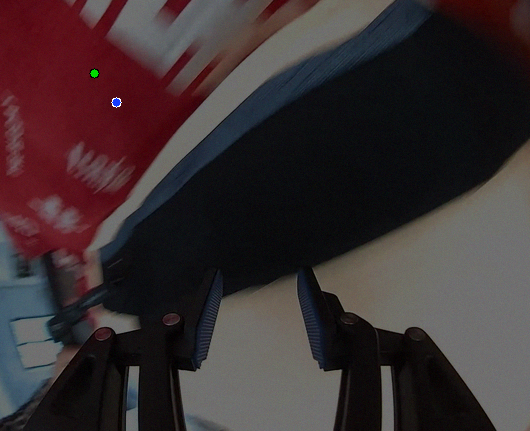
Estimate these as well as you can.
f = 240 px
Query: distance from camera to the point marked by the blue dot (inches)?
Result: Roughly 10.3 in.
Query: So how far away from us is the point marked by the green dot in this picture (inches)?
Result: That's 8.1 in.
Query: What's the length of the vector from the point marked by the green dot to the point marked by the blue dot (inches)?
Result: Roughly 2.4 in in a straight line.
